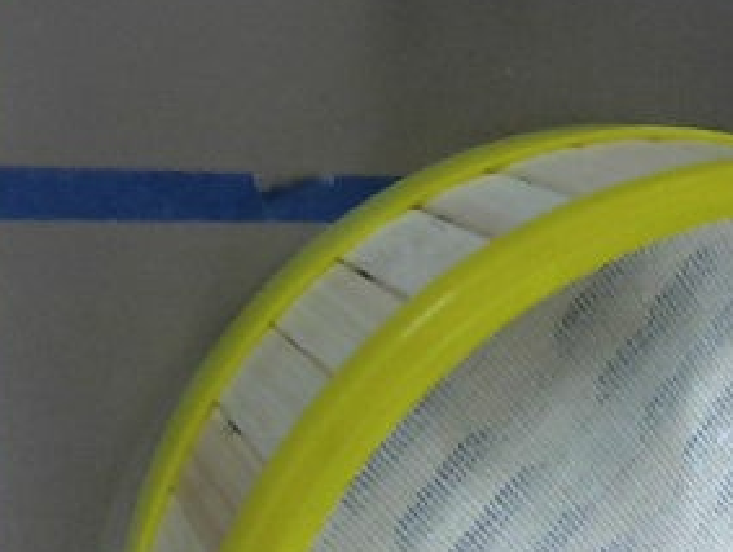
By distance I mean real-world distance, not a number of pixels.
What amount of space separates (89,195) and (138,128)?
16 mm

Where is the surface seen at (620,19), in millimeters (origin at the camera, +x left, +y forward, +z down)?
(-55, 255, -55)

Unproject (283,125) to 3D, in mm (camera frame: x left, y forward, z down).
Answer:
(16, 236, -30)

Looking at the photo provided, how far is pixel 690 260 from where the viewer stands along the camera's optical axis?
0.234 meters

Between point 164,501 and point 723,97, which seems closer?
point 164,501

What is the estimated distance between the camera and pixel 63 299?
0.754 ft

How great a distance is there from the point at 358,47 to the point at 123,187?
0.176 feet

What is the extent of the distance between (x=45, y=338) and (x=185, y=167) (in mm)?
42

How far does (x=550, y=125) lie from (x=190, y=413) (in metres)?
0.096

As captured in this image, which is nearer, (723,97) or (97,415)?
(97,415)

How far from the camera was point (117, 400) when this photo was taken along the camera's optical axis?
23.7 cm

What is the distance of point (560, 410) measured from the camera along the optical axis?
0.234 meters

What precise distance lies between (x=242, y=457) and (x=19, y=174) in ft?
0.223

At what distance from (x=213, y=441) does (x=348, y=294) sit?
0.037m

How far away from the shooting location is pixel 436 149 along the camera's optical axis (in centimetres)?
24.8

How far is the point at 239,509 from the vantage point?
0.631ft

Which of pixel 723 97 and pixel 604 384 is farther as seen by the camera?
pixel 723 97

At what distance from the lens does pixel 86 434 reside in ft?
0.776

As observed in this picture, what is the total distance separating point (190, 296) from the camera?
23.7cm

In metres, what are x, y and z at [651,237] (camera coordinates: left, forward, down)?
(-0.047, 0.193, -0.006)

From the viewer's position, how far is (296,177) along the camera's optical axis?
239mm
